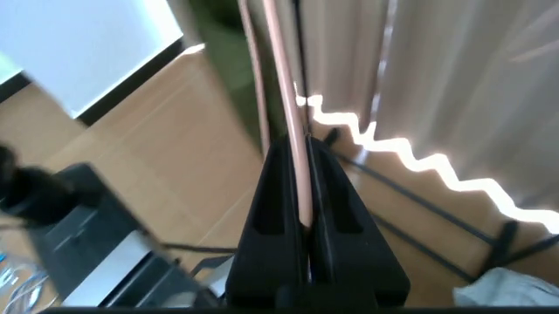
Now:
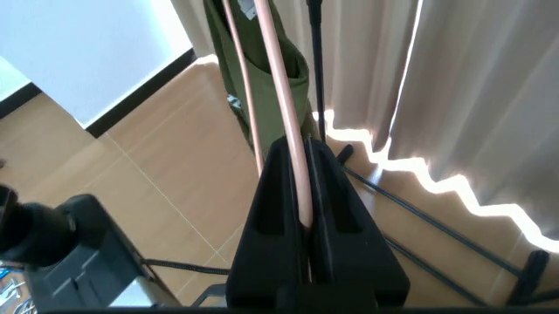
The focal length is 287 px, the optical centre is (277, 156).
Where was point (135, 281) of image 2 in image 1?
[131, 234]
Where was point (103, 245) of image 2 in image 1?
[100, 206]
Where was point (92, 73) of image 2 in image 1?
[81, 62]
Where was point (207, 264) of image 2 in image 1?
[200, 244]
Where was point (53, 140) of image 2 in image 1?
[44, 131]
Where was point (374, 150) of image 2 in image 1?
[360, 132]
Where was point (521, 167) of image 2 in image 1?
[493, 143]
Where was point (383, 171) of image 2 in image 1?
[368, 152]
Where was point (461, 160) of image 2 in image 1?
[440, 139]
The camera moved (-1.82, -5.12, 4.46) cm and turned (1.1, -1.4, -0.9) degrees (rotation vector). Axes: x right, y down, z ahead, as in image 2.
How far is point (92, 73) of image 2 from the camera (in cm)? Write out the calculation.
In image 1: (81, 62)
Lens distortion: small
With the camera's turn undone = (81, 62) rotated by (-1.1, 1.4, 0.9) degrees = (94, 67)
Parallax in y = 67 - 73 = -6 px, too small to triangulate
Estimated depth ≈ 160.7 cm
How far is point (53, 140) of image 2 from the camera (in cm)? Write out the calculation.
In image 1: (44, 131)
Lens distortion: small
With the camera's turn undone = (44, 131) rotated by (-1.1, 1.4, 0.9) degrees = (56, 133)
Parallax in y = 133 - 140 = -7 px, too small to triangulate
Estimated depth ≈ 184.2 cm
